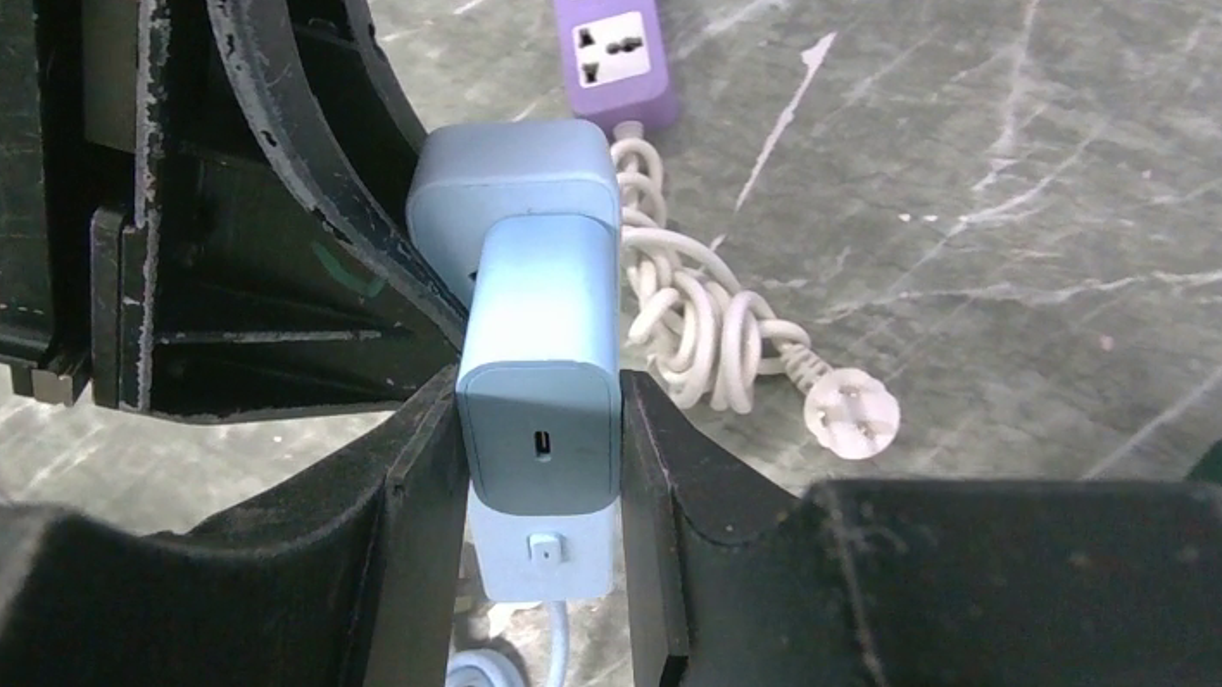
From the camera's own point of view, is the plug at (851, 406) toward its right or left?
right

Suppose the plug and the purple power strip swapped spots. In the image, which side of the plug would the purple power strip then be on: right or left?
right

